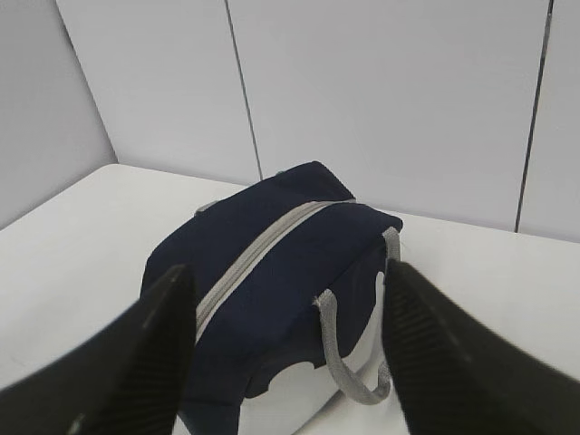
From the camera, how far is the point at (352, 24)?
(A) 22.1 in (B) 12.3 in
(A)
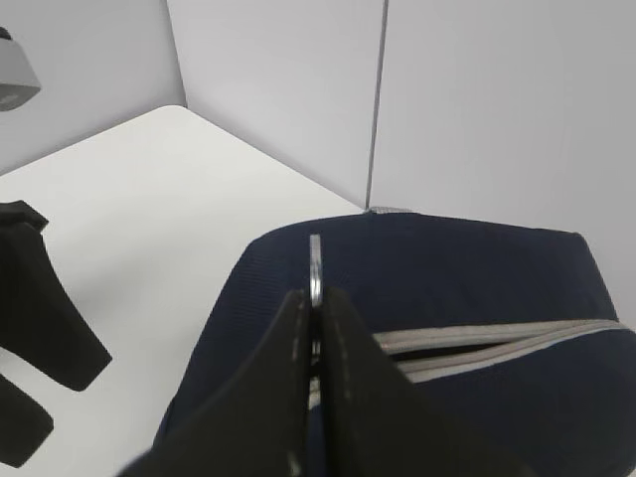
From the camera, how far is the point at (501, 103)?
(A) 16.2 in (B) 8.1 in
(A)
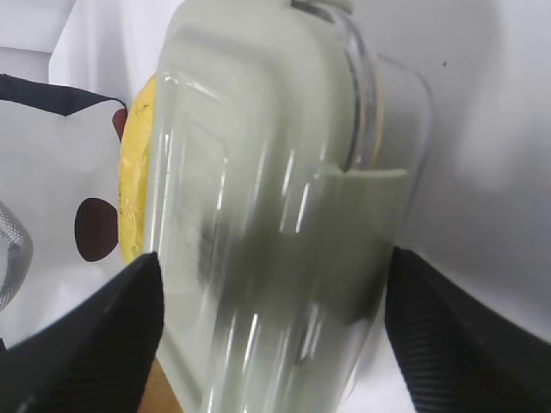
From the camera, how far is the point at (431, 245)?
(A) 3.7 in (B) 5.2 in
(B)
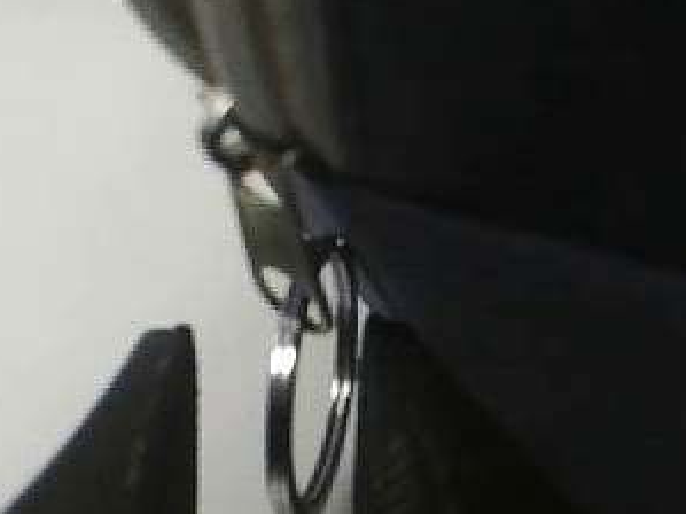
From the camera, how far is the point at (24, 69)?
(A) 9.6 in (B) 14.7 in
(A)
